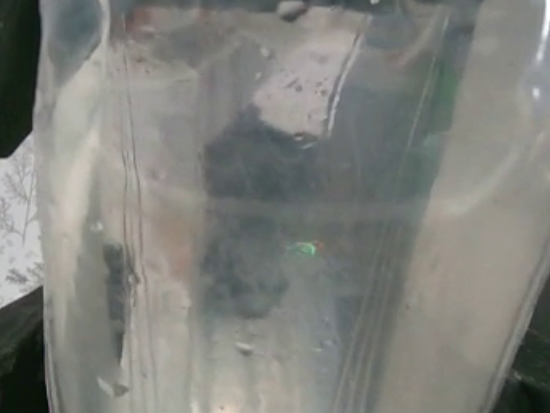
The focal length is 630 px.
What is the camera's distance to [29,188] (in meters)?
0.593

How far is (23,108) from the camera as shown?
7.8 cm

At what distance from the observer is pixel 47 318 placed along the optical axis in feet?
0.322

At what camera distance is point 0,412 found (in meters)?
0.077

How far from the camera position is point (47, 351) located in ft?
0.304

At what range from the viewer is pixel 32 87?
7.9cm
